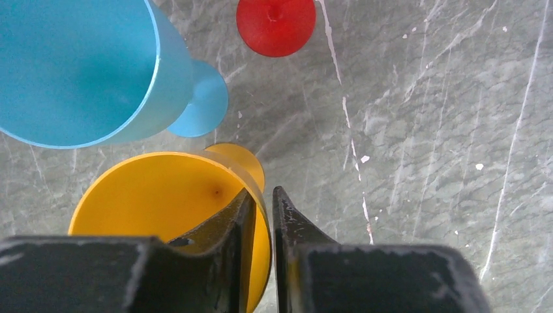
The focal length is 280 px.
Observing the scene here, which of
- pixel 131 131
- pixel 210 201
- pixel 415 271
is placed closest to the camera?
pixel 415 271

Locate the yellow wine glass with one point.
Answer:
[150,208]

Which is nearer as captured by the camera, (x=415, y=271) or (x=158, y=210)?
(x=415, y=271)

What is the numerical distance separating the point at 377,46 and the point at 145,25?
0.204m

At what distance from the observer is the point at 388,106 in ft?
0.887

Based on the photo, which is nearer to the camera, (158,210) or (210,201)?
(158,210)

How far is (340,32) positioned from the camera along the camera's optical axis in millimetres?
266

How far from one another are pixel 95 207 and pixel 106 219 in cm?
1.2

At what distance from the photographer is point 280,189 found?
13.6 centimetres

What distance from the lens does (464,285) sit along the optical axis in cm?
3.2

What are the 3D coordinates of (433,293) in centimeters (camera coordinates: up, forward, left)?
(-1.5, 3.1, -1.7)

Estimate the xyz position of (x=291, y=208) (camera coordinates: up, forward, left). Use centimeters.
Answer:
(-2.0, 11.2, -0.6)

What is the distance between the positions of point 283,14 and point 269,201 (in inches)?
6.99

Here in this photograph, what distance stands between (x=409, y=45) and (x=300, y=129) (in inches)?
5.12

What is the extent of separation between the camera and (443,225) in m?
0.278

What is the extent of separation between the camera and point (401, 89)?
26.9 centimetres

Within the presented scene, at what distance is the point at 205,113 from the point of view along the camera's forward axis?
271 millimetres

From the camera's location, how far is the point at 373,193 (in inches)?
10.90
